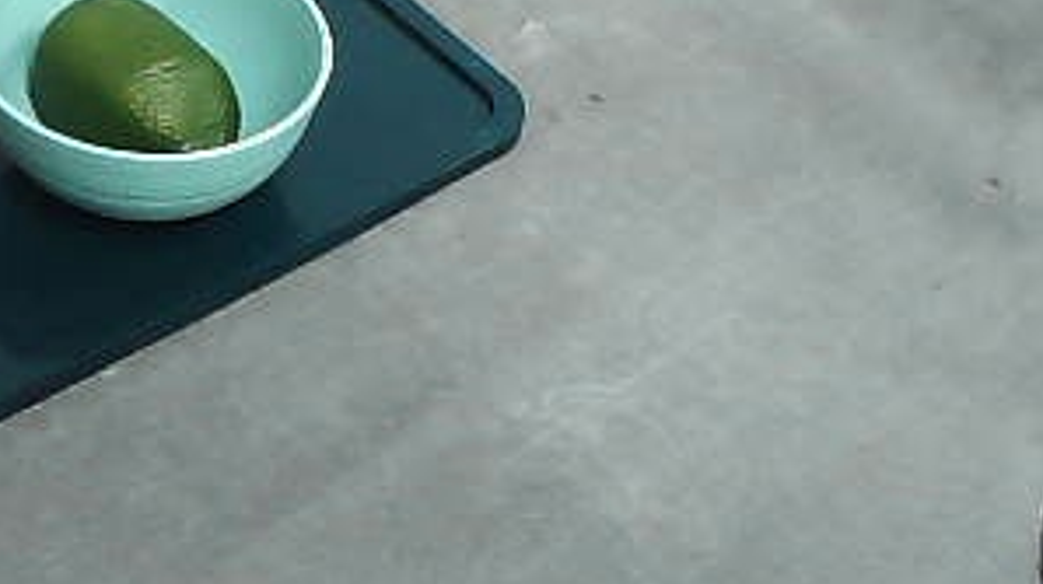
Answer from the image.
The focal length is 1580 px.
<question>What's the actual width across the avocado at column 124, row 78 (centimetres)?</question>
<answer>7.2</answer>
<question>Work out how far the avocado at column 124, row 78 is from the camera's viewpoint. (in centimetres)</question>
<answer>53.2</answer>
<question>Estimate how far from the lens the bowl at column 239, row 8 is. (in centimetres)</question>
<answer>58.2</answer>
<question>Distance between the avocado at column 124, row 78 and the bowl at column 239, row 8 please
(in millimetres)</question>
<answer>65</answer>
